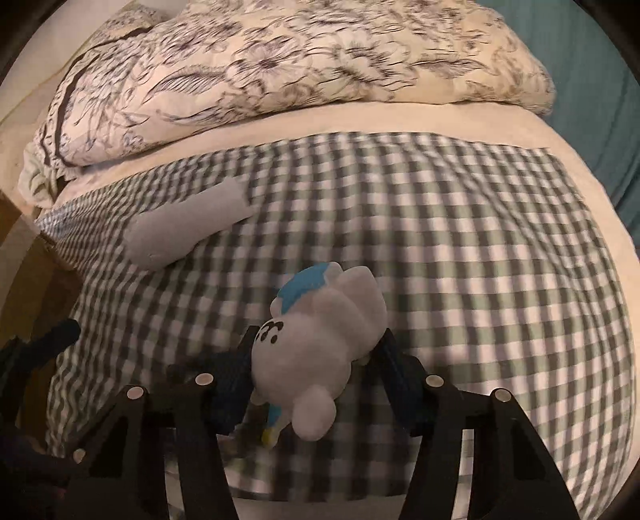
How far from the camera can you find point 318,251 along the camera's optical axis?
0.150 metres

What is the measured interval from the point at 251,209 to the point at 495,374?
0.186 meters

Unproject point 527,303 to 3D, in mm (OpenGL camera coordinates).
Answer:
(123, -20, -107)

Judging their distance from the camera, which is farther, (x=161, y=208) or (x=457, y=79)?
(x=457, y=79)

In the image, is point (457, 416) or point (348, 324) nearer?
point (457, 416)

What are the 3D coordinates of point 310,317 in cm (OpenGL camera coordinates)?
(-0.3, -1.6, -8.2)

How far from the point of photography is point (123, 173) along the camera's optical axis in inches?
11.24

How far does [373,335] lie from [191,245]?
0.460 ft

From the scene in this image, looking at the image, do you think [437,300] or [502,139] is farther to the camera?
[502,139]

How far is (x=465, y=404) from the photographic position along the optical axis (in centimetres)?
6.1

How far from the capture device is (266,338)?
0.083 meters

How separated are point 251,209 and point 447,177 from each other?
0.146 metres

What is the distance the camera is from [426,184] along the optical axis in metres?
0.156

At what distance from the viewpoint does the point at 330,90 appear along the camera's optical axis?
245 mm

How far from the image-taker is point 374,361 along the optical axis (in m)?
0.116

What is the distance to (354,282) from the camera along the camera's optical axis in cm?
8.9

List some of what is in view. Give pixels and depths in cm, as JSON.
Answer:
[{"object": "plush toy", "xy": [320, 349], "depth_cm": 7.7}]

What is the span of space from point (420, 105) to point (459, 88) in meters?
0.070
